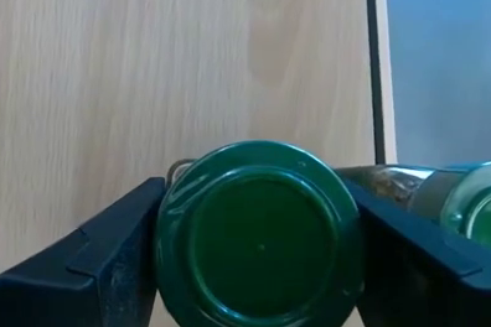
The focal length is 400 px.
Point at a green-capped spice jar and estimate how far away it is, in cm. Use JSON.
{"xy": [260, 254], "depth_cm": 8.0}
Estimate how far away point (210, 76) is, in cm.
20.4
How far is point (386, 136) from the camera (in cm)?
24.5
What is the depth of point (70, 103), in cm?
18.9
